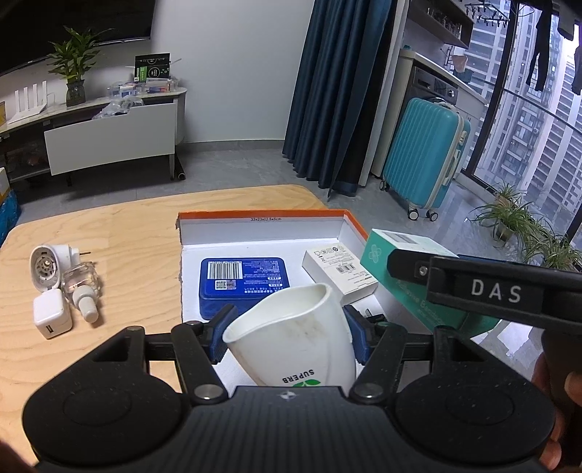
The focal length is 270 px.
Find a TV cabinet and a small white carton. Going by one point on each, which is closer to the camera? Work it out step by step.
TV cabinet: at (109, 138), depth ≈ 84.7 cm
Small white carton: at (338, 271), depth ≈ 29.5 cm
Compare the depths: 29.5 < 84.7
Closer: small white carton
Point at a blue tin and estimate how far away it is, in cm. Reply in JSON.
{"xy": [244, 282], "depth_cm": 25.1}
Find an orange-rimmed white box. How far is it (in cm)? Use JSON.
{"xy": [262, 227], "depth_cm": 34.2}
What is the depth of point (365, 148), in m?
1.24
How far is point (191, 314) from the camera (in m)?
0.25
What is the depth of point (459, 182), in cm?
221.0
